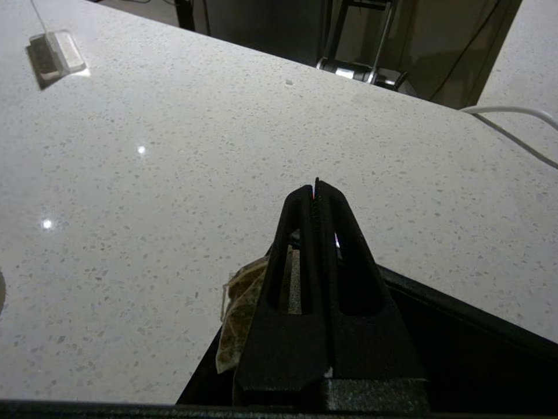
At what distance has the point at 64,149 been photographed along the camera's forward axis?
0.316 m

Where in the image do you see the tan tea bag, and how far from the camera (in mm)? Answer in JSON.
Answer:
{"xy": [239, 316], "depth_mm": 114}

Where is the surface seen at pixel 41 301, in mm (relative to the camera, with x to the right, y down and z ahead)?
(-141, 55, 222)

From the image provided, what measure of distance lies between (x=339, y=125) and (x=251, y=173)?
3.75 inches

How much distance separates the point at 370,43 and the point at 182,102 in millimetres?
1240

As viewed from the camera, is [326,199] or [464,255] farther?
[464,255]

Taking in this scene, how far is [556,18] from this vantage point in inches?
18.36

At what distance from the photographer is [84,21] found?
19.20 inches

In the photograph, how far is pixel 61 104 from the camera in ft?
1.184

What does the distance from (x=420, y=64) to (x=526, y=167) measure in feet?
4.066

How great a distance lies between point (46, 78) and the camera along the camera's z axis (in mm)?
393

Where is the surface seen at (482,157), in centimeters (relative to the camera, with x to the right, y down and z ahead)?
(16.2, -4.1, 29.3)

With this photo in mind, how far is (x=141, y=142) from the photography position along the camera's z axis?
1.053 ft

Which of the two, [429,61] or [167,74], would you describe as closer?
[167,74]

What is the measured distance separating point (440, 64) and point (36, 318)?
1.458 meters

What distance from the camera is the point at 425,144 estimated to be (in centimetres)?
30.6

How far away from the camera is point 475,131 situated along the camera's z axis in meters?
0.316

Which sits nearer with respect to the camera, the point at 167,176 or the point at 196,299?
the point at 196,299
